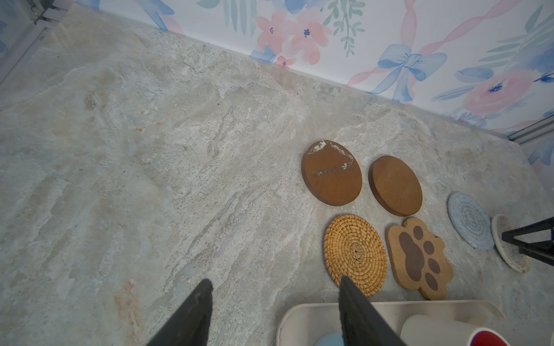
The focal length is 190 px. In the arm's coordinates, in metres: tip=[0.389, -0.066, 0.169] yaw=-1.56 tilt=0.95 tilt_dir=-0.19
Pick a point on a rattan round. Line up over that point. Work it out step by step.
Rattan round: pixel (355, 254)
Where the gripper would land: (234, 285)
Offset right in the picture ≈ 0.172 m
Offset up in the picture ≈ 0.034 m
Picture right, in the arm's axes = (cos(yaw), sin(yaw)) = (cos(-1.56), sin(-1.56)) = (0.011, -1.000)
Picture up, in the arm's axes = (-sin(yaw), cos(yaw)) = (1.000, 0.011)
Move = offset right × picture right + offset up × picture up = 0.172 × (0.011, -1.000) + 0.034 × (1.000, 0.011) = (0.036, -0.172) m
New position = tip + move = (0.389, -0.066) + (0.036, -0.172) = (0.425, -0.238) m
Distance to move = √(0.036² + (-0.172)²) = 0.176 m
Lined up before moving (within 0.02 m)? 0.176 ≥ 0.02, so no
